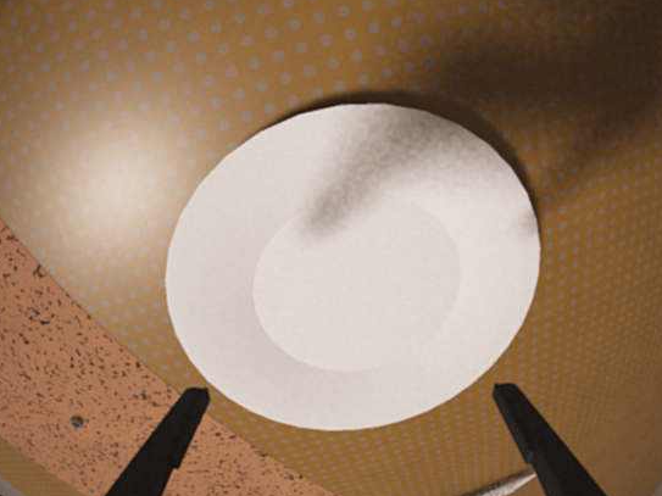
* **vertical error from the gripper's centerline to the plate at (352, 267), wrist view:** up 1.5 cm
* **the nut left/right of gripper:** left
* **fingertip offset to the marker:** right 13.9 cm, then down 26.4 cm, then forward 14.9 cm
* **the surface at (334, 1) distance from fingertips:** 15.5 cm
* **forward distance from the jaw tips along the tool axis to the plate:** 8.6 cm
